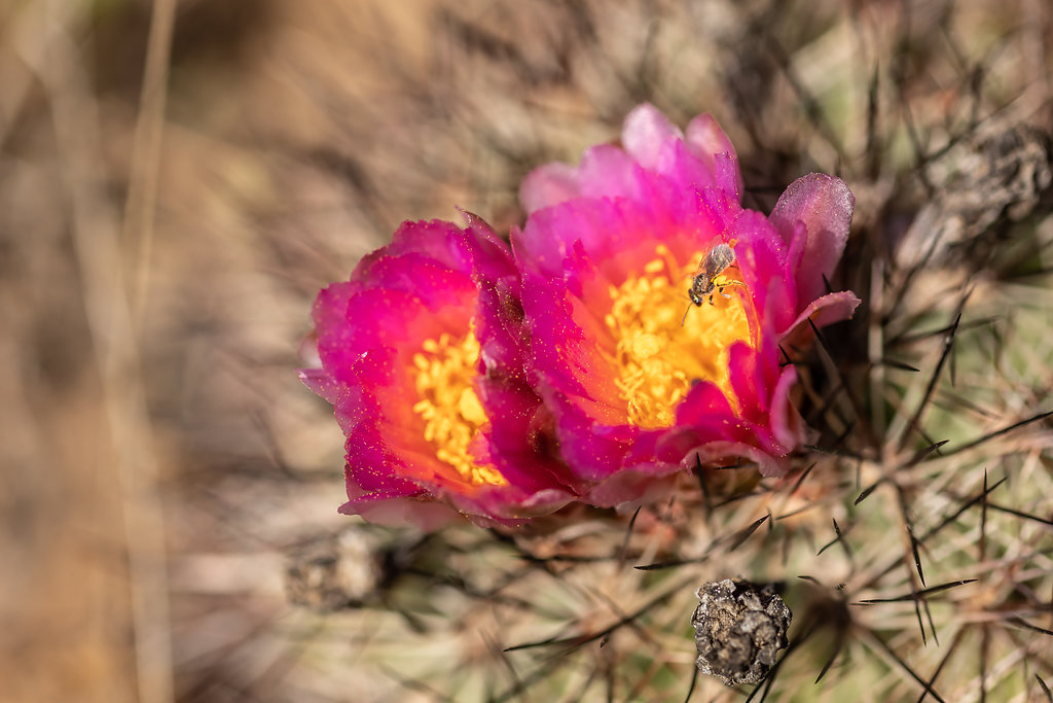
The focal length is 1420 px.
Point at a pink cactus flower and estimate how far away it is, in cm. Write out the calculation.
Position in the image: (645, 313)
Opposite edges: (642, 499), (698, 117)
Apparent span = √((698 − 642)² + (499 − 117)²) = 386 px
Real span ≈ 3.7 cm
Distance = focal length × real span / apparent span = 1420 × 3.7 / 386 = 13.6 cm
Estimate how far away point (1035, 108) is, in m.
0.16
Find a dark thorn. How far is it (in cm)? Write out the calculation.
Position in the image: (935, 375)
Opposite edges: (902, 446), (968, 295)
Apparent span = √((968 − 902)² + (446 − 295)²) = 165 px
Real span ≈ 1.7 cm
Distance = focal length × real span / apparent span = 1420 × 1.7 / 165 = 14.6 cm
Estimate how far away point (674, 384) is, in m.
0.14
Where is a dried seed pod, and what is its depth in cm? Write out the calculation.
Position in the image: (739, 629)
Opposite edges: (733, 686), (745, 581)
Apparent span = √((745 − 733)² + (686 − 581)²) = 106 px
Real span ≈ 1.0 cm
Distance = focal length × real span / apparent span = 1420 × 1.0 / 106 = 13.4 cm
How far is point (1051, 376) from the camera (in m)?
0.15
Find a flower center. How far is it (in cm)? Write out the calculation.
Position in the image: (672, 342)
Opposite edges: (647, 428), (697, 253)
Apparent span = √((697 − 647)² + (428 − 253)²) = 182 px
Real span ≈ 1.8 cm
Distance = focal length × real span / apparent span = 1420 × 1.8 / 182 = 14.0 cm
